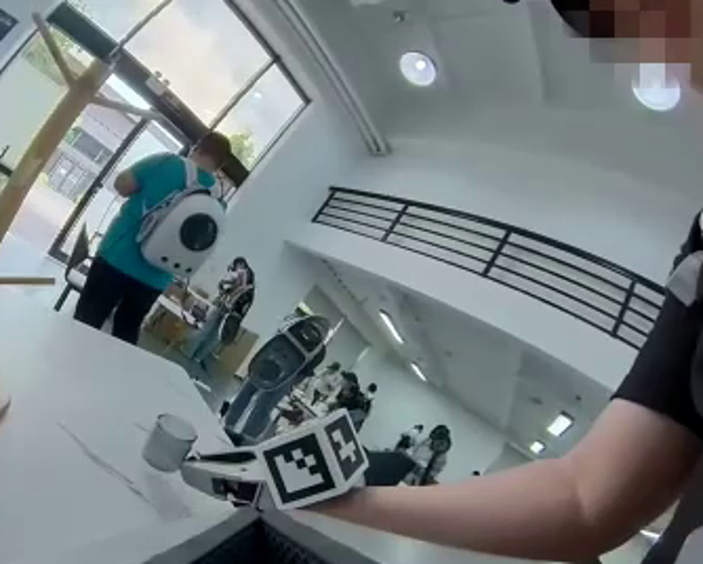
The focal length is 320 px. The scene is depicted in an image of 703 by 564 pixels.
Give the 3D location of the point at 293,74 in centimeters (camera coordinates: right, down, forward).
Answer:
(-72.9, -329.5, 474.0)

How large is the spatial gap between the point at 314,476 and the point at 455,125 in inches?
232.69

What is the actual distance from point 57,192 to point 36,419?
4399 mm

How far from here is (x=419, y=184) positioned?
499.9 cm

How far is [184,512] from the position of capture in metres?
0.27

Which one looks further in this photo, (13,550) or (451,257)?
(451,257)

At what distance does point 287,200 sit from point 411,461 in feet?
14.18

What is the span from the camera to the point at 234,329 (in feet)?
13.41

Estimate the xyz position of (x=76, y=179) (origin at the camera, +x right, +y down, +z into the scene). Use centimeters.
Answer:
(-329.8, -150.3, 307.5)

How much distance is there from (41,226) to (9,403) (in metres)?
4.37

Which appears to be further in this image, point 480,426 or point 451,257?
point 480,426

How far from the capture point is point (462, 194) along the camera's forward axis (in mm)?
4545

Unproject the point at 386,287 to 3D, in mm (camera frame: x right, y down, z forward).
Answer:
(529, 74, 4997)

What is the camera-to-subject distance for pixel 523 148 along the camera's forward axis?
14.943ft

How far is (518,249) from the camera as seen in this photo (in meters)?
3.86

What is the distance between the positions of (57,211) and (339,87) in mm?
4447

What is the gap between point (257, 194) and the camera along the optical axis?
4868 mm

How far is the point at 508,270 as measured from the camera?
12.411 feet

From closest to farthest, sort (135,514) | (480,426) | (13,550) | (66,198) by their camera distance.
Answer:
(13,550) → (135,514) → (66,198) → (480,426)

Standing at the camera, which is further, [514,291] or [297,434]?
[514,291]

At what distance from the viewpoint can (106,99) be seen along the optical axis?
21.4cm

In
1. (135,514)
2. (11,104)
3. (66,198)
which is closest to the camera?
(135,514)

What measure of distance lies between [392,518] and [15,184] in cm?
43.9
